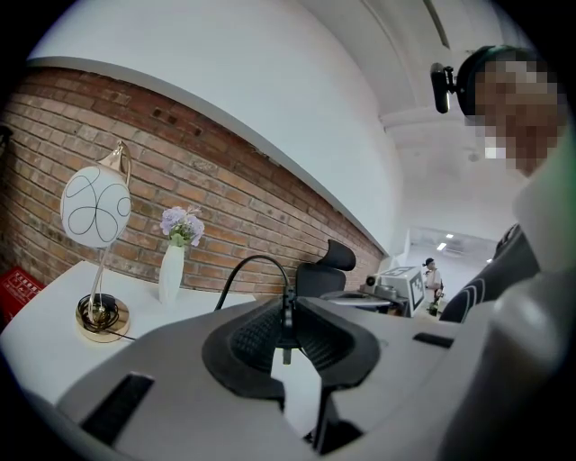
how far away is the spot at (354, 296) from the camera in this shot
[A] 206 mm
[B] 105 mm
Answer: A
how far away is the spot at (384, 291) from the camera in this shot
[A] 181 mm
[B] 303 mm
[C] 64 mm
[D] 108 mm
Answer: A
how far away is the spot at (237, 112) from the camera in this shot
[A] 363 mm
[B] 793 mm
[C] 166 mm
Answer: A
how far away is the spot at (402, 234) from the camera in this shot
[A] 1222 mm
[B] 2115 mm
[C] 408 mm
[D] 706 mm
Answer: B
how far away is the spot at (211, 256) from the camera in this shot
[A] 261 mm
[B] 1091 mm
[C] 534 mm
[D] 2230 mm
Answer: C
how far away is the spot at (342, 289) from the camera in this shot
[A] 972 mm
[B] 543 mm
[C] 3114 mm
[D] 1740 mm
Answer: A
